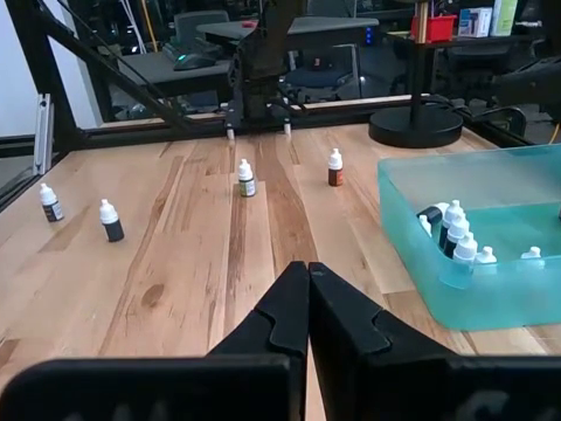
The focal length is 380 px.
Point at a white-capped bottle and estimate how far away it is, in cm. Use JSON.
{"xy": [50, 204], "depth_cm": 46.9}
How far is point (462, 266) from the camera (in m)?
0.250
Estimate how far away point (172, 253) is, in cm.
39.7
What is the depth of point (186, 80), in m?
1.038
